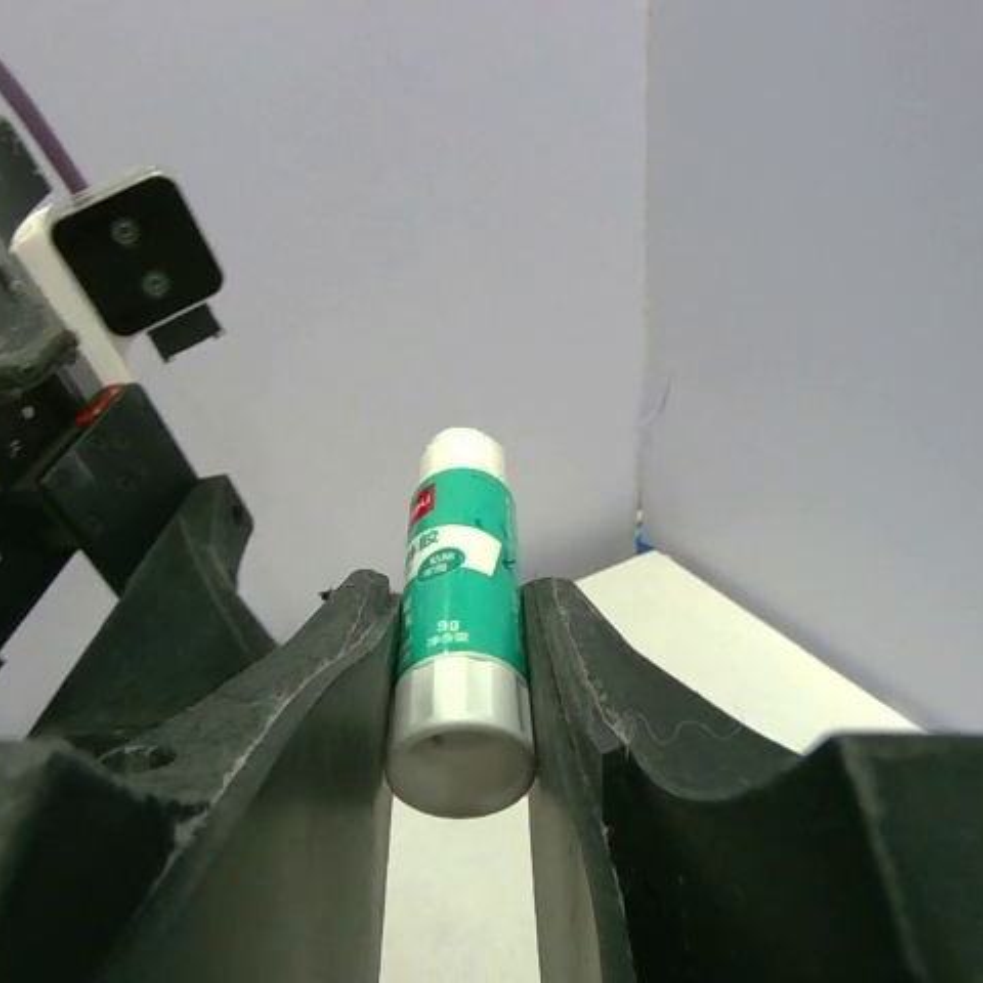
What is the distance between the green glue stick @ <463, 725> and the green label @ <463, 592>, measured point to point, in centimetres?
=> The distance from the green glue stick @ <463, 725> to the green label @ <463, 592> is 2.4 centimetres.
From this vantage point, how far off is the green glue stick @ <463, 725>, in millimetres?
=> Relative to the camera, the green glue stick @ <463, 725> sits at a depth of 109 millimetres.
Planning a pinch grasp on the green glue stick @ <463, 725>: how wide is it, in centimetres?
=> In reality, the green glue stick @ <463, 725> is 1.6 centimetres wide.
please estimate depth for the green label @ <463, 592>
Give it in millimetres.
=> The green label @ <463, 592> appears at a camera distance of 128 millimetres.
